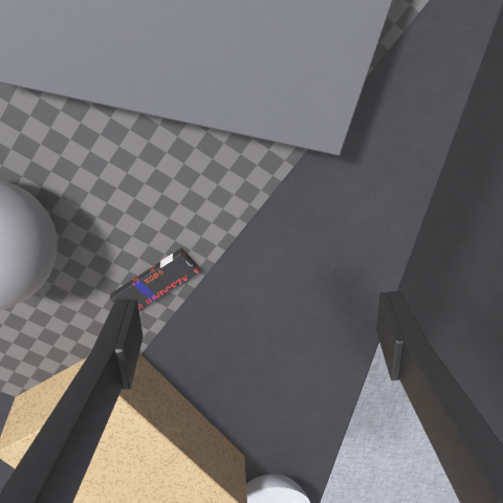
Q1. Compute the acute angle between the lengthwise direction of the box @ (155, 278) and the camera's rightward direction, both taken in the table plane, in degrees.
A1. 35°

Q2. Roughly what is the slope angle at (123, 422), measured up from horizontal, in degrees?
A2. 0°

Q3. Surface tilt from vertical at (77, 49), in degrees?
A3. 90°

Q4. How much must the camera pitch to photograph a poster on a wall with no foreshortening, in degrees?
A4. 58°

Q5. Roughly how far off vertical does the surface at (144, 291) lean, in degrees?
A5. 90°

